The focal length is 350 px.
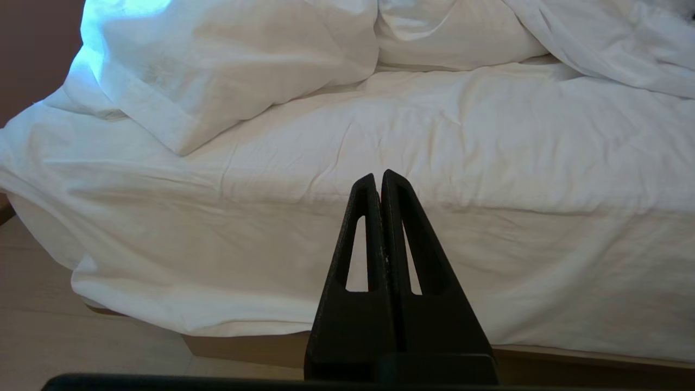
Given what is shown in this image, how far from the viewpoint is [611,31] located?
1.655 feet

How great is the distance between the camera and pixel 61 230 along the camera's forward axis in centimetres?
53.6

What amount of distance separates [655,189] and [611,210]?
49 mm

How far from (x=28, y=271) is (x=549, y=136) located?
4.394 feet

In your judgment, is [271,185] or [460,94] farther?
[460,94]

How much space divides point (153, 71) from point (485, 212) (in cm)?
44.6

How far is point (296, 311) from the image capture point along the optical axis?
519 mm

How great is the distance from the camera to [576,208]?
375 mm

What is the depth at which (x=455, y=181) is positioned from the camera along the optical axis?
394 mm

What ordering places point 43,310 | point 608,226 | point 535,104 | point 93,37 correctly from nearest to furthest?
point 608,226 < point 535,104 < point 93,37 < point 43,310

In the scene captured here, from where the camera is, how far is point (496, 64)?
1.921ft

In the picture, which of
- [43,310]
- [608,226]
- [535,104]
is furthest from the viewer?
[43,310]

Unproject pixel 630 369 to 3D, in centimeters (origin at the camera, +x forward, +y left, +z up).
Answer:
(47.1, -38.0, -22.8)

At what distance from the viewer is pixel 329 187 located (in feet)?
1.341

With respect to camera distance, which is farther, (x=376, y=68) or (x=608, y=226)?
(x=376, y=68)

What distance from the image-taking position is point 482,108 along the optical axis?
0.473 meters

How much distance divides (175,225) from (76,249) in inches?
8.75

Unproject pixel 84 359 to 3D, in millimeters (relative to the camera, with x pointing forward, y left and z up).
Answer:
(825, 615, -376)

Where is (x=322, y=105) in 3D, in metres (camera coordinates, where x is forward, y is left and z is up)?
(0.485, 0.034, 0.129)

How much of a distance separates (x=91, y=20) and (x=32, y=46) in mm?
1132

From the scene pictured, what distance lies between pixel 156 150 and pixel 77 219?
0.174 m

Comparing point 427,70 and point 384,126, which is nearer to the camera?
point 384,126

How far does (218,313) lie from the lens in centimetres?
53.3
